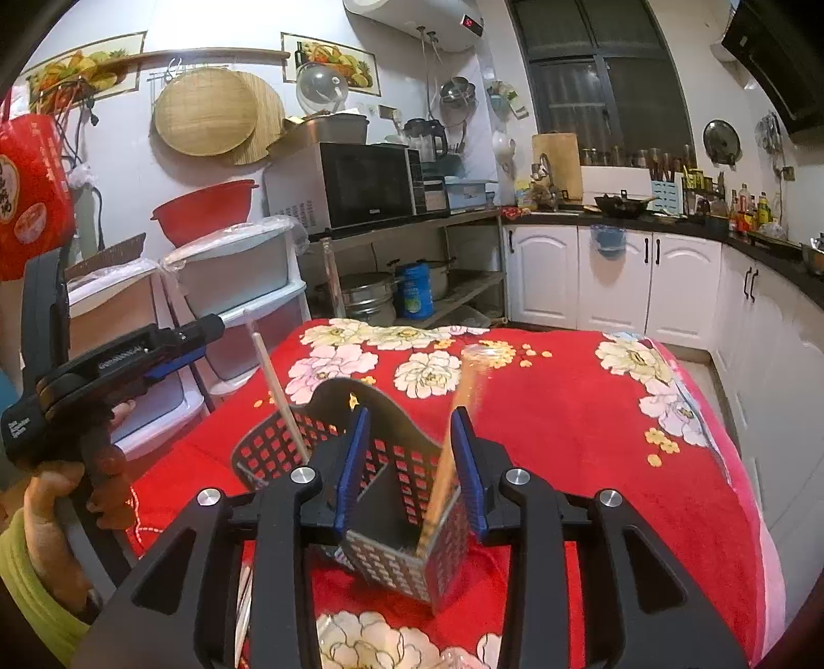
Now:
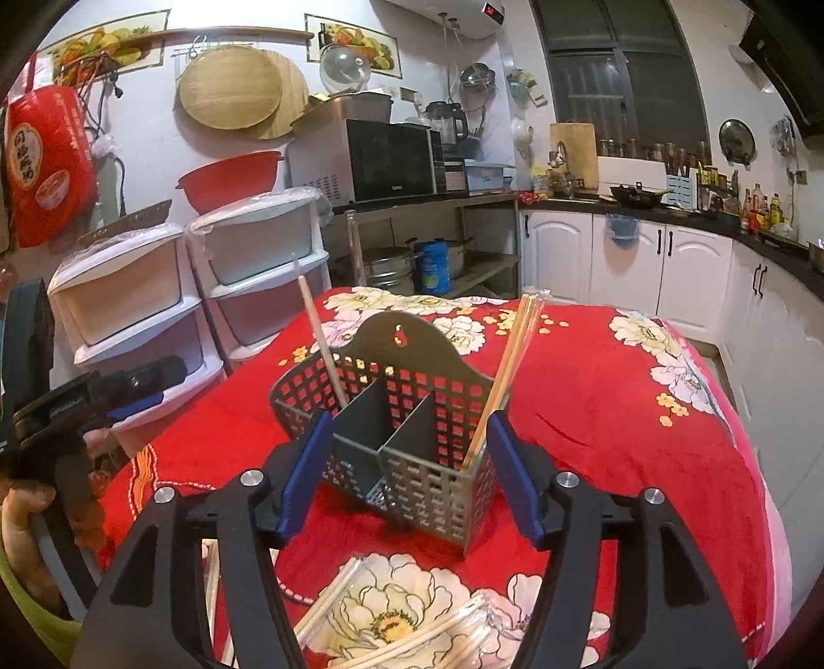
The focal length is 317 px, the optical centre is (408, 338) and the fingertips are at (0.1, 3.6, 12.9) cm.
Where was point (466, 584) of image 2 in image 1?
[435, 642]
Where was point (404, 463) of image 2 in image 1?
[359, 541]
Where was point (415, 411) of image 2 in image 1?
[378, 475]
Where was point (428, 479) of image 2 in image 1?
[384, 557]
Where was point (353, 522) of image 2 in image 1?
[324, 578]
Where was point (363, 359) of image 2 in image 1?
[322, 421]
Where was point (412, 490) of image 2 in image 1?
[373, 560]
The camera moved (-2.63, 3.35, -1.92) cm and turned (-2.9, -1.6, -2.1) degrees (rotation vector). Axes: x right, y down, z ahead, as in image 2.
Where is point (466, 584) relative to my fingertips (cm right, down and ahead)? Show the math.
Match in image 1: (435, 642)
Lens distortion: too large to triangulate
Estimated depth ≈ 17.6 cm
Right of the camera ≈ 4.2 cm
Down from the camera ≈ 17.9 cm
Offset = (right, down, depth) − fingertips = (4.2, 17.9, 17.6) − (0.1, 3.6, 12.9) = (4.1, 14.3, 4.7) cm
Would the fingertips close on that exact spot? no
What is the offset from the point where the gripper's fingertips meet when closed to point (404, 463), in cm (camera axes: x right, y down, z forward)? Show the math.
Match in image 1: (359, 541)
Lens distortion: too large to triangulate
Estimated depth ≈ 18.1 cm
Right of the camera ≈ -0.3 cm
Down from the camera ≈ 7.6 cm
Offset = (right, down, depth) − fingertips = (-0.3, 7.6, 18.1) − (0.1, 3.6, 12.9) = (-0.4, 4.0, 5.2) cm
Would the fingertips close on that exact spot? no
